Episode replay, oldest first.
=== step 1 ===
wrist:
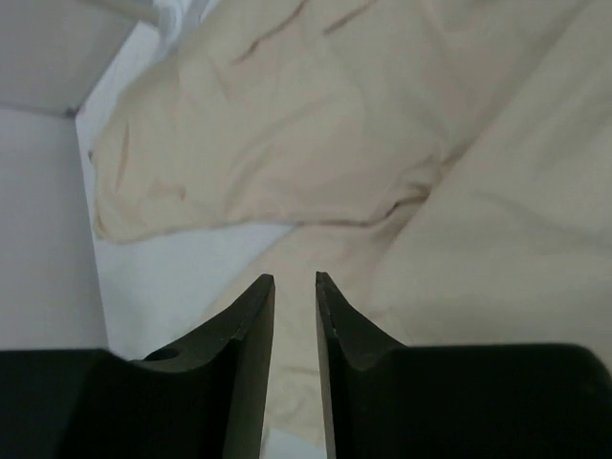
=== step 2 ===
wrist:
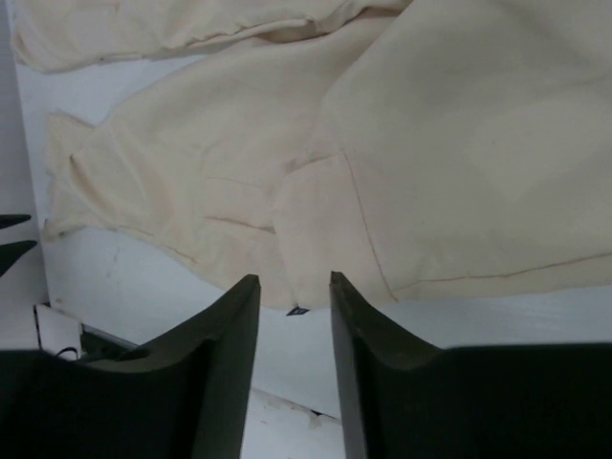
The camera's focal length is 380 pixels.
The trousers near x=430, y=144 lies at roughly 20.7 centimetres from the camera.
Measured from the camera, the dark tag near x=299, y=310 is 28.2 centimetres away.
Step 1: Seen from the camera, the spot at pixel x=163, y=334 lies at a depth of 57.2 centimetres.
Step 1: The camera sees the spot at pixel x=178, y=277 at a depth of 53.6 centimetres.
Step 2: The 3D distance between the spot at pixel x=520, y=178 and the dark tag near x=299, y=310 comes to 17.0 centimetres.
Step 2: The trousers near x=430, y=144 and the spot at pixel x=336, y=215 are 7.0 centimetres apart.
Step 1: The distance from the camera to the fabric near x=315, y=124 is 35.8 centimetres.
